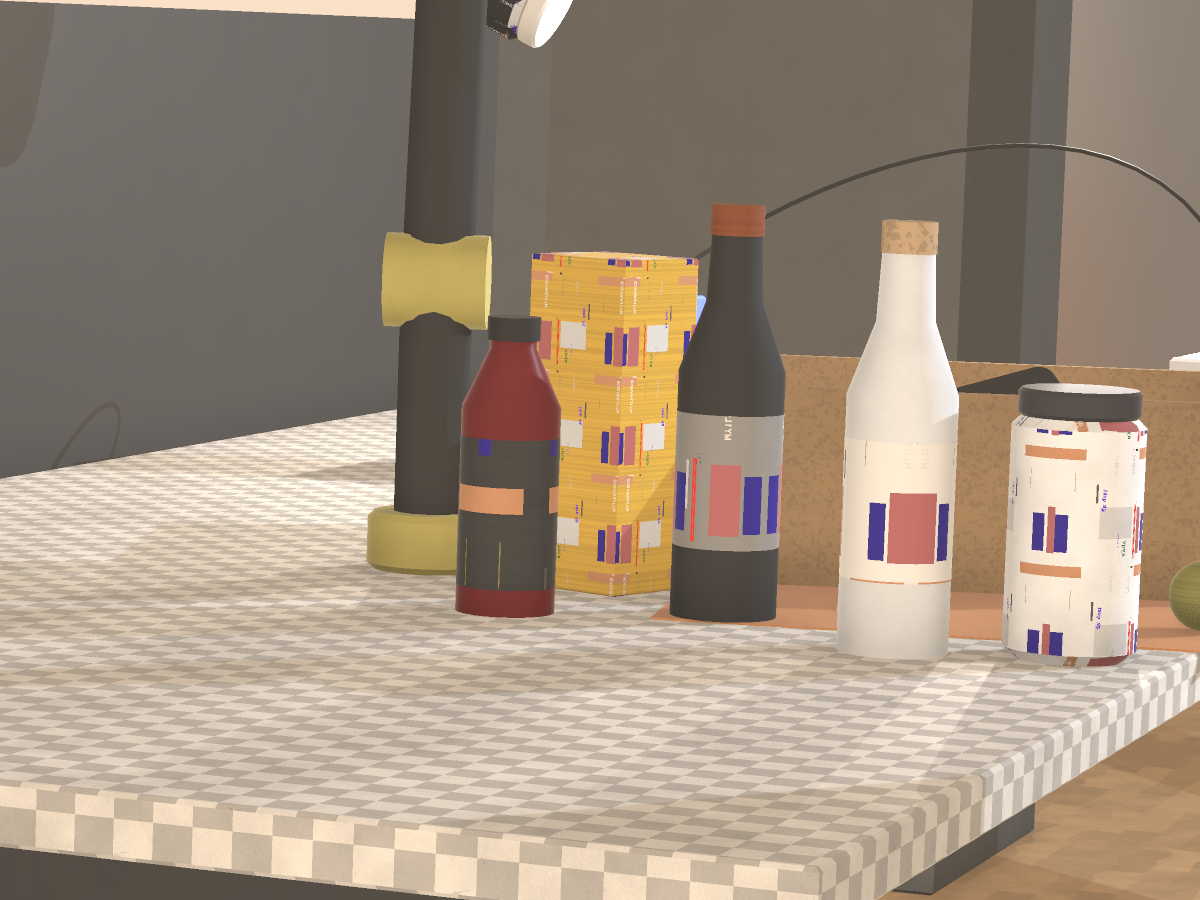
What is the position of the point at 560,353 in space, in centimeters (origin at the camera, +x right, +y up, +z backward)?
(-2.3, 5.6, -245.8)

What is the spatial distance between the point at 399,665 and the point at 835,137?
8.893 feet

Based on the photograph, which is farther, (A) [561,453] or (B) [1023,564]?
(A) [561,453]

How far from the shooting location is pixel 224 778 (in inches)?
71.21

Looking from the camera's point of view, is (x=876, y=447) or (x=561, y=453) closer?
(x=876, y=447)

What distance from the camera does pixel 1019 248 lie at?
4990 mm

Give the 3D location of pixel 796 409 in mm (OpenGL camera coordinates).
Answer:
(117, 24, -2506)

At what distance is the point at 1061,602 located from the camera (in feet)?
7.30

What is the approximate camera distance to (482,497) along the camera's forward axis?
2.34 m

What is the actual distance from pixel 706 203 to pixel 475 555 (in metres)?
2.54

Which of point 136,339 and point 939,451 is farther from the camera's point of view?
point 136,339

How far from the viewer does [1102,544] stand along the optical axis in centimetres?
222.2

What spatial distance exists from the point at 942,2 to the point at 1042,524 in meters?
2.57

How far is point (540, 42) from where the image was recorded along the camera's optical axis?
2.93 metres

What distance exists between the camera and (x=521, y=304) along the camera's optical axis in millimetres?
4944

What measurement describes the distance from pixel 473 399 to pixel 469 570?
0.313ft

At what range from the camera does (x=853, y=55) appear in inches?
188.14
